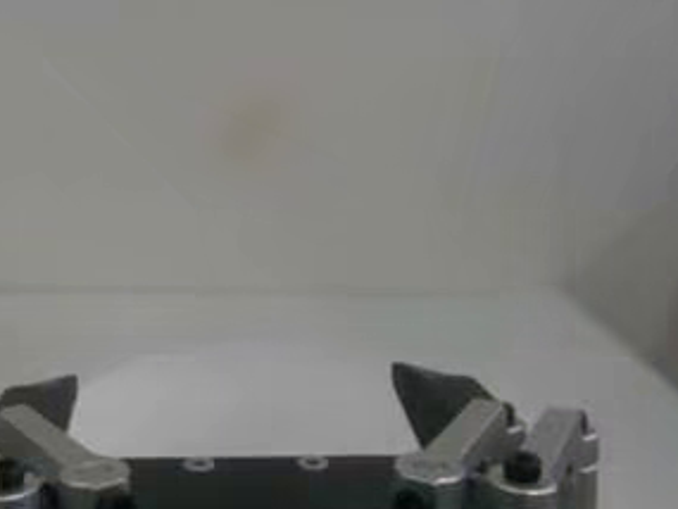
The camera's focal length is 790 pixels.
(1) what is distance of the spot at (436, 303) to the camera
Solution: ~69.5 cm.
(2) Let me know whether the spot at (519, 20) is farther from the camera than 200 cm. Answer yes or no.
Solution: No.
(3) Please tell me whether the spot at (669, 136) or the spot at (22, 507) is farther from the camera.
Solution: The spot at (669, 136).
